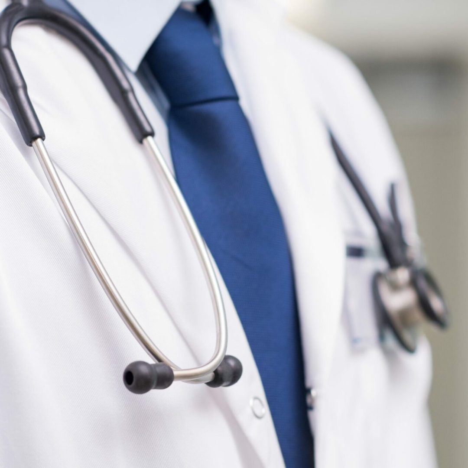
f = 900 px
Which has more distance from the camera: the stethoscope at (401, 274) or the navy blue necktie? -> the stethoscope
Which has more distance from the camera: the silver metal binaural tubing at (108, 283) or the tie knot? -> the tie knot
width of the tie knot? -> 43 mm
